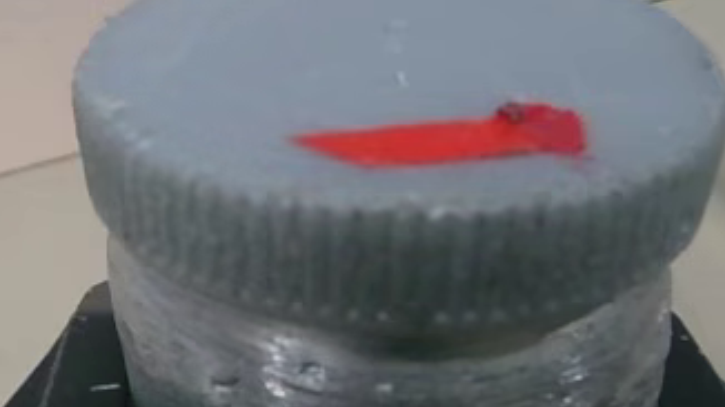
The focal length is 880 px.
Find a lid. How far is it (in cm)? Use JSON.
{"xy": [230, 92], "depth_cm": 6.1}
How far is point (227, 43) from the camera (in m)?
0.066
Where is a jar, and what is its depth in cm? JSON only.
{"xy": [396, 348], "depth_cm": 5.5}
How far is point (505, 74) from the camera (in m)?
0.062
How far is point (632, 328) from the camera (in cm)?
6.0
